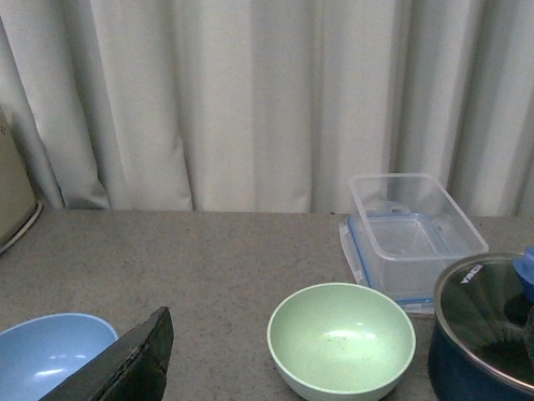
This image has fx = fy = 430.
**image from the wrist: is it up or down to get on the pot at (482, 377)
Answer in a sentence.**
The answer is down.

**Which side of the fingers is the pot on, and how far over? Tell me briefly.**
Approximately 12.7 cm to the right.

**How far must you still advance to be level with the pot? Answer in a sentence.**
It's 14.6 cm.

